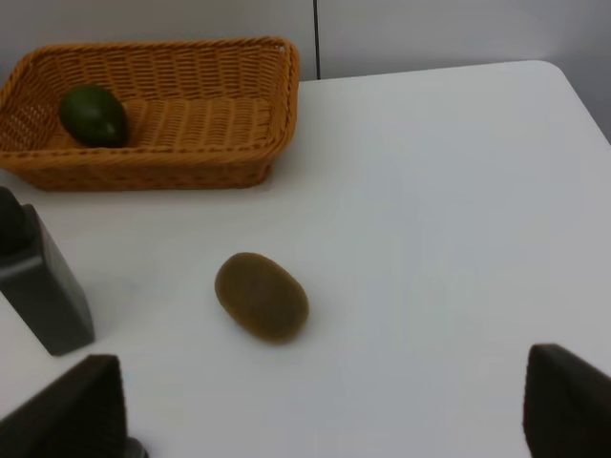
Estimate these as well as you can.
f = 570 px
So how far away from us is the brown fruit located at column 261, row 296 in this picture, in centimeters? I'd estimate 43 cm.
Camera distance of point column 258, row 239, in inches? The depth is 20 in.
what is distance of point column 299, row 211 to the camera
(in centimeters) Maybe 54 cm.
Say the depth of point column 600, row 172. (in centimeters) It's 55 cm away.
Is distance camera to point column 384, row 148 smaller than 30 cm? No.
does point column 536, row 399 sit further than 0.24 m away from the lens No.
